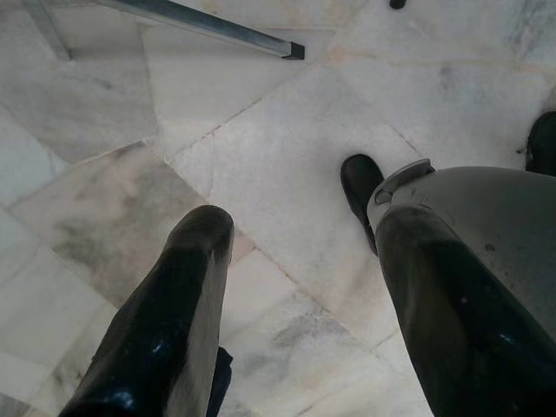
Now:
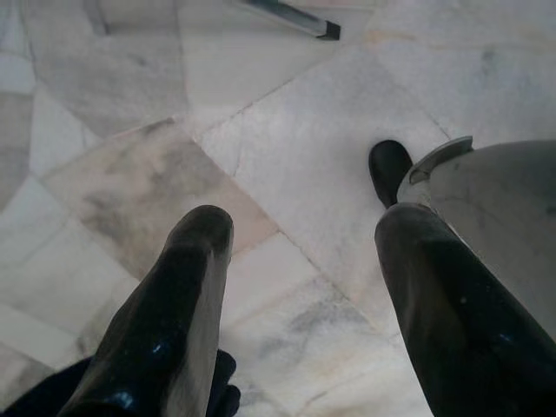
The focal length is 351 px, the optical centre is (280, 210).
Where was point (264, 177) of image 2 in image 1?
[238, 196]
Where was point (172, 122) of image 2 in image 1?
[143, 145]
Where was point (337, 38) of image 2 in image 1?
[302, 58]
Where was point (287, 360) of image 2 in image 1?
[272, 376]
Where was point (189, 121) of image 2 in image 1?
[160, 143]
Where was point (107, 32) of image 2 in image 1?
[70, 57]
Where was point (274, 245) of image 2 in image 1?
[252, 262]
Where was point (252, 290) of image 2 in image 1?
[232, 309]
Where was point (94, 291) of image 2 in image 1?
[69, 320]
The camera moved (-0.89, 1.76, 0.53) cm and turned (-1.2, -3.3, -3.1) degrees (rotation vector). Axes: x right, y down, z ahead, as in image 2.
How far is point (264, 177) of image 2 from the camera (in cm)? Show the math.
Same point in image 1: (238, 196)
Lens distortion: small
Corrected for the turn = (238, 196) rotated by (1.2, 3.3, 3.1) degrees = (259, 187)
Parallax in y = 187 - 177 = 10 px
Pixels from centre = 187 - 210 = -23 px
Depth = (focal length * move down - pixels from centre * move ahead) / parallax = (351 * 1.76 - (-23) * 0.53) / 10 = (617.76 - (-12.19)) / 10 = 629.95 / 10 = 63.0 cm
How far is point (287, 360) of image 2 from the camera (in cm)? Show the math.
Same point in image 1: (272, 376)
Lens distortion: small
Corrected for the turn = (272, 376) rotated by (1.2, 3.3, 3.1) degrees = (284, 367)
Parallax in y = 367 - 360 = 7 px, too small to triangulate
Estimated depth ≈ 69.5 cm
